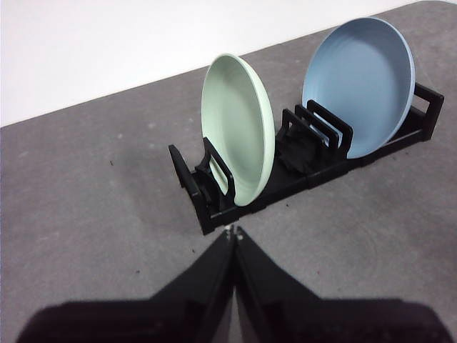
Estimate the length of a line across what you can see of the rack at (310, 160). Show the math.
Physical span ≈ 12.4 cm
Opposite edges: (300, 105), (325, 181)
Span in the image = √((325 − 300)² + (181 − 105)²) = 80 px
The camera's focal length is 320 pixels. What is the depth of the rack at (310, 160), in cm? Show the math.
Depth = focal length × physical span / span in the image = 320 × 12.4 / 80 = 49.6 cm
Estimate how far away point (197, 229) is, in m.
0.448
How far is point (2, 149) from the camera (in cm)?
65.0
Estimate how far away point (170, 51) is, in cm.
78.5
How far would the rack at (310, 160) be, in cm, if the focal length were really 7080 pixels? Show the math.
Depth = focal length × physical span / span in the image = 7080 × 12.4 / 80 = 1097.4 cm
